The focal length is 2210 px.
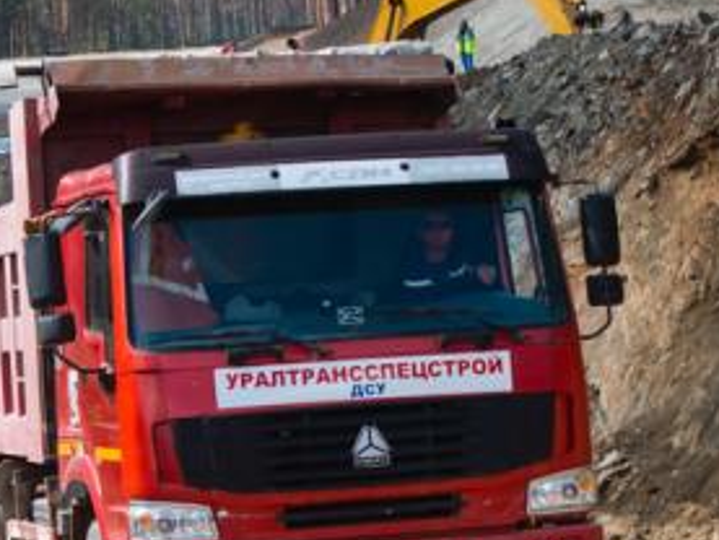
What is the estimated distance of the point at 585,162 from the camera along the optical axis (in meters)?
23.9

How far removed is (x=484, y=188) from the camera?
11223mm

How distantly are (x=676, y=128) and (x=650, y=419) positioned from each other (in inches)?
145

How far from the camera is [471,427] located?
1086 centimetres

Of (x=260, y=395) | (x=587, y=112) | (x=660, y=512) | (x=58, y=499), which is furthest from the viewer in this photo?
(x=587, y=112)

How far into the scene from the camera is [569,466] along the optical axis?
1107cm

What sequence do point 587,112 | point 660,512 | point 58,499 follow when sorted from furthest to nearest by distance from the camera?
1. point 587,112
2. point 660,512
3. point 58,499

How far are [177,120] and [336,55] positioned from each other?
1041 millimetres

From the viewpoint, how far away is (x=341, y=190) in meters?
11.0

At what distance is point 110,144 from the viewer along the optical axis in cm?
1292

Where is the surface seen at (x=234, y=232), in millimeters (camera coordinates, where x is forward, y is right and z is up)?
(10921, -617, 186)

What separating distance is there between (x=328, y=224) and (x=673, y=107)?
1168 cm

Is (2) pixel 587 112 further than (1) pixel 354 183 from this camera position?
Yes

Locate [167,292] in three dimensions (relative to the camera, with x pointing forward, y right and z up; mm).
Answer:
(10860, -946, -109)

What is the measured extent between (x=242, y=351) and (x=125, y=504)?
38.5 inches

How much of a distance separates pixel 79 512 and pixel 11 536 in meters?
2.18

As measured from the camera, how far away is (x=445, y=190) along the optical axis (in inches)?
440

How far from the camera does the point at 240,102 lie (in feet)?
42.8

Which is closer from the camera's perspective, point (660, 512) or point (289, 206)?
point (289, 206)

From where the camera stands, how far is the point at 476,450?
35.7 ft

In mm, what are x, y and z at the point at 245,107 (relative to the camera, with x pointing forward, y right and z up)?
(13081, -677, 962)

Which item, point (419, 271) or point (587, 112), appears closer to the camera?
point (419, 271)

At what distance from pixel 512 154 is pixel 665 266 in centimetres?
925
